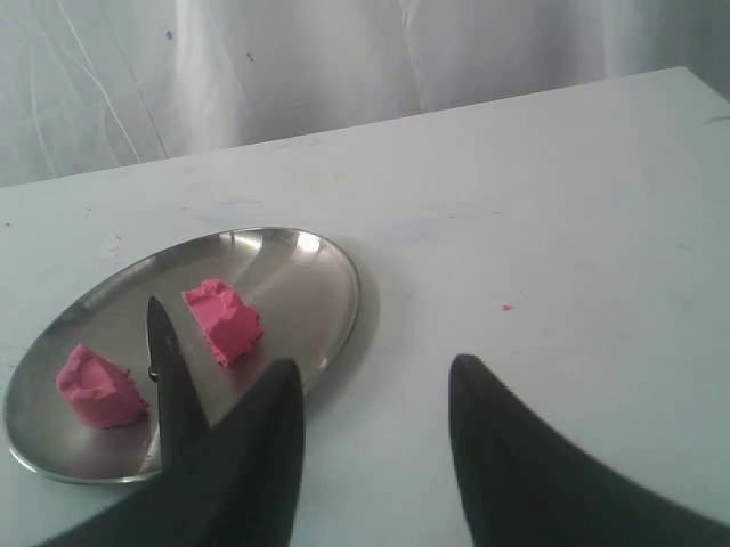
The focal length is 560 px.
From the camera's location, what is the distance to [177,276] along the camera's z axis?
0.499m

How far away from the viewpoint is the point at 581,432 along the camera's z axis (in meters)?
0.292

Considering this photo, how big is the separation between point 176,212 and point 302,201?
0.149m

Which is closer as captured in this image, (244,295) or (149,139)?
(244,295)

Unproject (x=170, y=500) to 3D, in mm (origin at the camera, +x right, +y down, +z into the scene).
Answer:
(-23, 30, 68)

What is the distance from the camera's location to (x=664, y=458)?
0.271 metres

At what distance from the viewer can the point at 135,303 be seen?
1.560ft

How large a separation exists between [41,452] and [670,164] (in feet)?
1.734

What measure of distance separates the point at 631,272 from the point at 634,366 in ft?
0.293

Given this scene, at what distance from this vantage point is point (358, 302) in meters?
0.419

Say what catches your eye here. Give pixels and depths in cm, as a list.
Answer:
- knife (170, 389): 36.7 cm

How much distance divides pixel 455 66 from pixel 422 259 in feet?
1.324

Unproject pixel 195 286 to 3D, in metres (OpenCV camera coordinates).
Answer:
(-0.142, 0.032, 0.478)

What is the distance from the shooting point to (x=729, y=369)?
0.307 meters

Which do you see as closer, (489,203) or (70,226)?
(489,203)

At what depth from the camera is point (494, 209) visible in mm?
495

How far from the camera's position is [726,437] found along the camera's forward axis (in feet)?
0.899

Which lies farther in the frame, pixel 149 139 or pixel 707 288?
pixel 149 139
